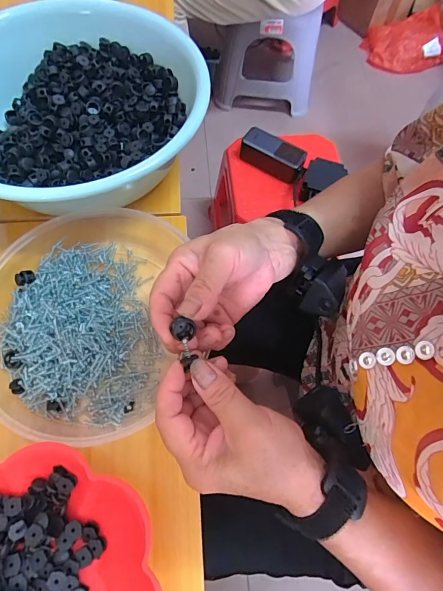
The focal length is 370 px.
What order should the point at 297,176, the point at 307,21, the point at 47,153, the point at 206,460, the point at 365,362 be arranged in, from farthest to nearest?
the point at 307,21 > the point at 297,176 > the point at 47,153 > the point at 365,362 > the point at 206,460

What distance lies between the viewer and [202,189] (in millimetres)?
1291

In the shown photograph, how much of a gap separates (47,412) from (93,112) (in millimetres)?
350

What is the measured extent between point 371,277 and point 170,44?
368 mm

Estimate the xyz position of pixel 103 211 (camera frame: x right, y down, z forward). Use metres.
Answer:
(-0.128, -0.092, 0.393)

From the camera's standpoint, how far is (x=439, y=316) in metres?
0.240

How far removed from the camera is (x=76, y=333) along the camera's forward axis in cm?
34.0

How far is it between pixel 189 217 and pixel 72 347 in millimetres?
741

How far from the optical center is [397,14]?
1.438 meters

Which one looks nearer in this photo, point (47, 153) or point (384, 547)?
point (384, 547)

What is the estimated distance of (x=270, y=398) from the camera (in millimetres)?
885

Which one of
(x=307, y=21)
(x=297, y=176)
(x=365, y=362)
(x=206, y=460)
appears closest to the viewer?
(x=206, y=460)

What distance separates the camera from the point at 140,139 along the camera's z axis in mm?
453

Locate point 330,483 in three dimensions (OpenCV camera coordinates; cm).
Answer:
(7.1, 12.2, 24.1)

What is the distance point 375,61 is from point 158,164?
4.507 ft

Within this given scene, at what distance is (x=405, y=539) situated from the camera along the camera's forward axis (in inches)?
9.93

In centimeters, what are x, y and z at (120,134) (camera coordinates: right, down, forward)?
(-12.6, -20.1, 45.1)

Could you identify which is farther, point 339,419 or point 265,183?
point 265,183

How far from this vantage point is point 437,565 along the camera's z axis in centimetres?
25.0

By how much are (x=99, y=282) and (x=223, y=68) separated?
104.1 centimetres

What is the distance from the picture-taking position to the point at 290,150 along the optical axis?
73.7 centimetres

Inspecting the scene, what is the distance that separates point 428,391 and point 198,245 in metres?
0.187

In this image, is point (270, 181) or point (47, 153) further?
point (270, 181)
